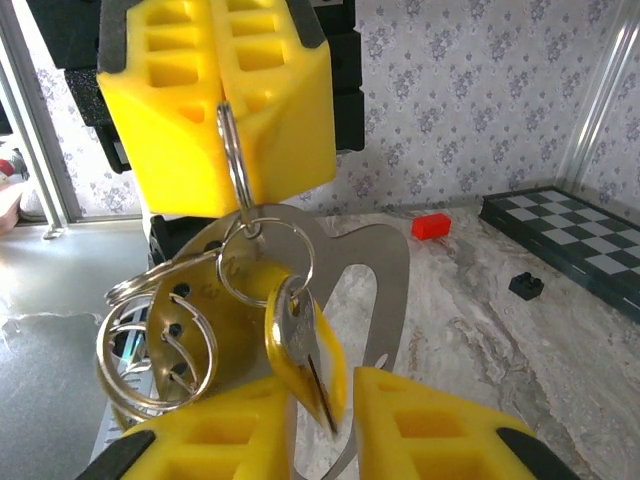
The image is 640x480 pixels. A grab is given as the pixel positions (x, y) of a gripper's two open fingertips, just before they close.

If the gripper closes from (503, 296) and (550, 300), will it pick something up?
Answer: No

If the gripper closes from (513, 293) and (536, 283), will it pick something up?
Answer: Yes

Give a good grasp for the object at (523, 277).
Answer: [[515, 300], [548, 286]]

